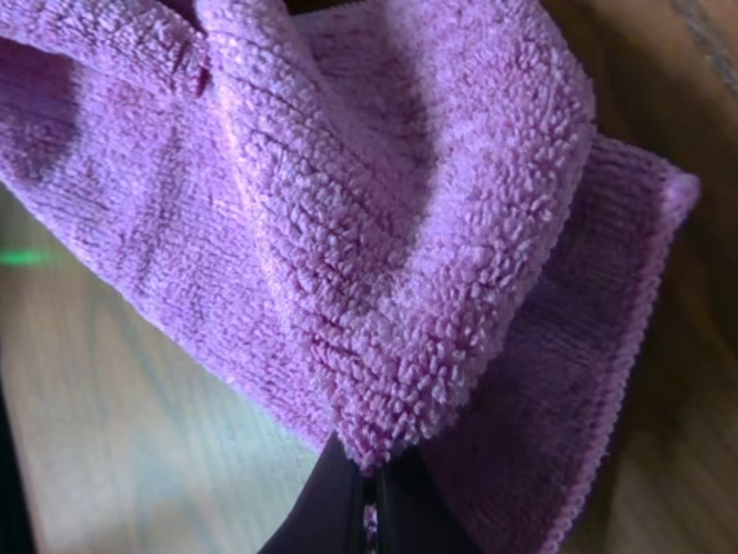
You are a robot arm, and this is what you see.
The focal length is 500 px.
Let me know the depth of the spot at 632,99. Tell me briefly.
That's 105 millimeters.
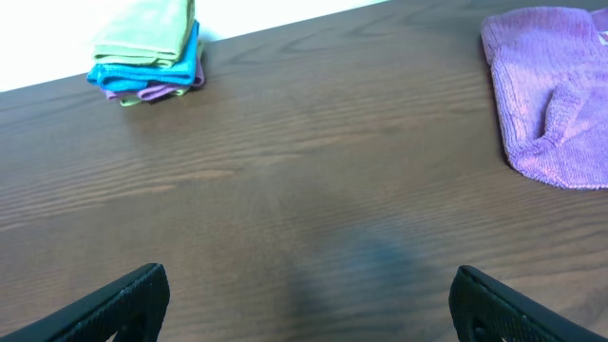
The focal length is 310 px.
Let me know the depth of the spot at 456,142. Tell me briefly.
That's 304 millimeters.
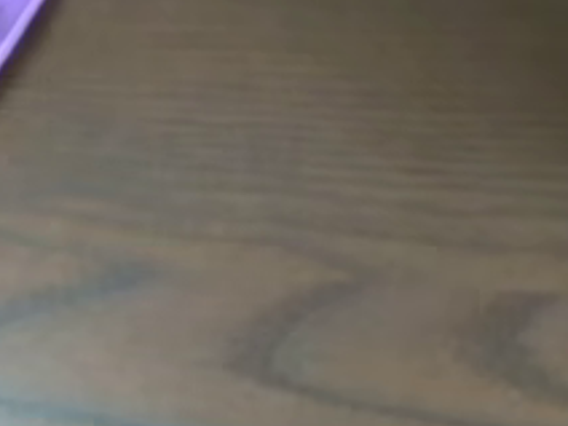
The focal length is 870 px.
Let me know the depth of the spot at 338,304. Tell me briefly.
That's 355 millimeters.
